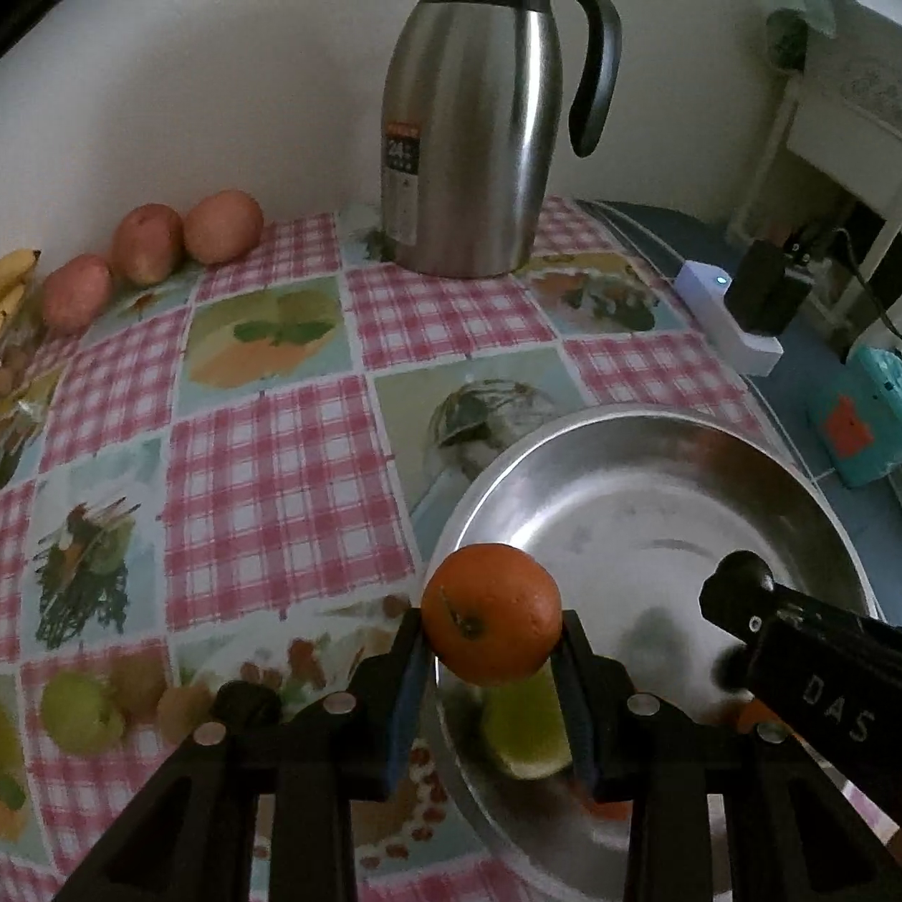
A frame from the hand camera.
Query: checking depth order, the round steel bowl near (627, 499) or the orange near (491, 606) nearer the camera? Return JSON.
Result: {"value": "orange"}
